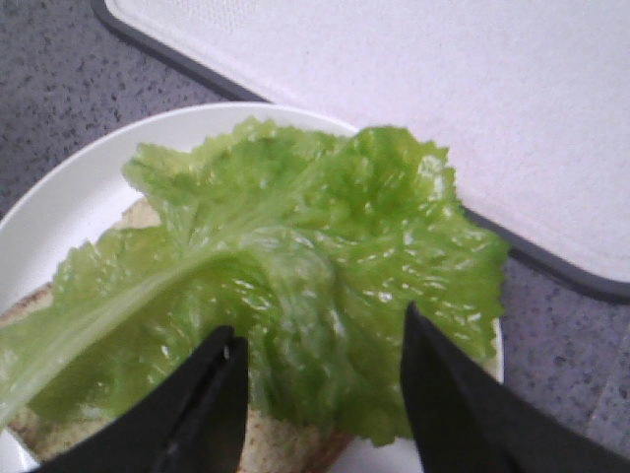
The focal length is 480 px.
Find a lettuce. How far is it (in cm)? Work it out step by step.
Location: (296, 236)
Edge pixels: (58, 269), (499, 291)
Size in pixels = sqrt((499 - 58)^2 + (291 - 269)^2) = 442 px
True size: about 13.5 cm
Distance = focal length * true size / size in pixels = 480 * 13.5 / 442 = 14.7 cm
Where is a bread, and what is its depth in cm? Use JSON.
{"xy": [279, 447], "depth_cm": 14.4}
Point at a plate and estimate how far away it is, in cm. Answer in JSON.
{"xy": [84, 196], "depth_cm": 19.6}
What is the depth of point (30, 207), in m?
0.185
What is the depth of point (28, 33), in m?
0.256
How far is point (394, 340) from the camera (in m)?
0.141
